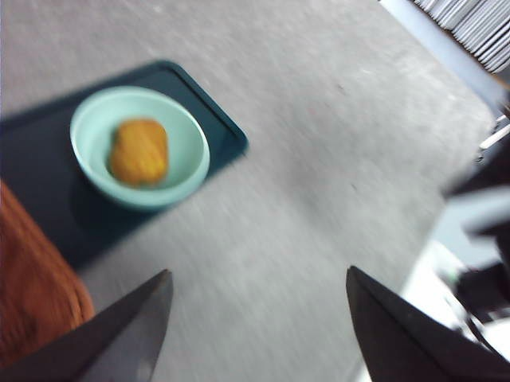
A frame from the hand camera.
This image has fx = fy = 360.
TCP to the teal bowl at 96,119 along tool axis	0.249 m
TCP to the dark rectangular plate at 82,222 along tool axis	0.198 m
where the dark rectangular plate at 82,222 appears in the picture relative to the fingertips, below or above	Above
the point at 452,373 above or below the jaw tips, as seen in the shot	Below
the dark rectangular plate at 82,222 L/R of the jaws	Left
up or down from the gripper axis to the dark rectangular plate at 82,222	Down
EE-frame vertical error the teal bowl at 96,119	Up by 0.013 m
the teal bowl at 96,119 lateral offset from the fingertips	Left by 0.160 m
